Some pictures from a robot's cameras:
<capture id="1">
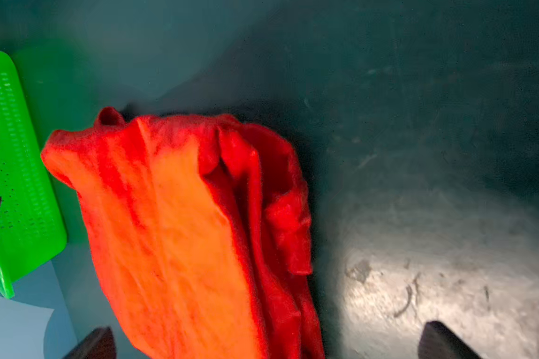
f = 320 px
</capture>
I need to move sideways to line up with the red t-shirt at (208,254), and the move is 2.2 centimeters left.
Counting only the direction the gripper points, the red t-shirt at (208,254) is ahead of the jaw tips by 6.8 centimeters.
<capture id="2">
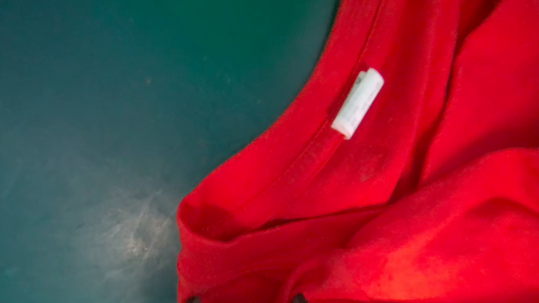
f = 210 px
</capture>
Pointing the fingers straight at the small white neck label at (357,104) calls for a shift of 4.8 centimeters right and 7.2 centimeters up.
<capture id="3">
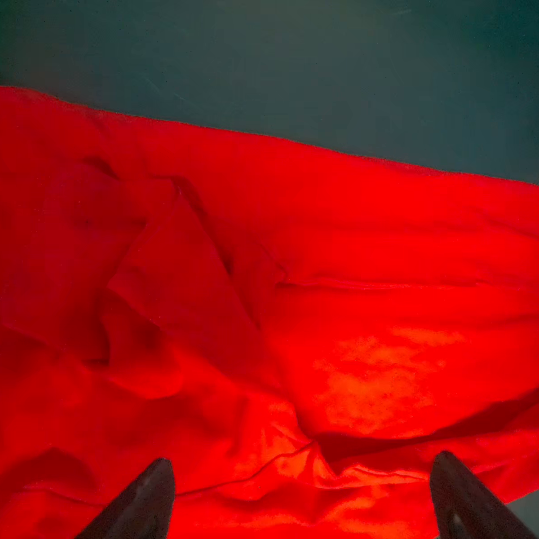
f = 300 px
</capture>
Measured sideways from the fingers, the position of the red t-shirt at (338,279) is 3.0 centimeters right.
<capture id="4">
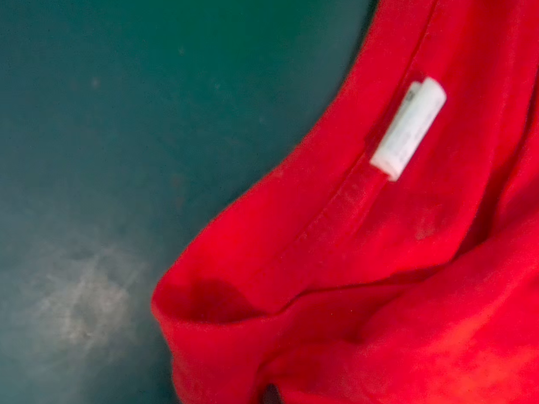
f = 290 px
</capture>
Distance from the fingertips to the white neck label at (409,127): 9.0 centimeters.
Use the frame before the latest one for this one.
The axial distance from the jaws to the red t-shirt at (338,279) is 13.1 centimeters.
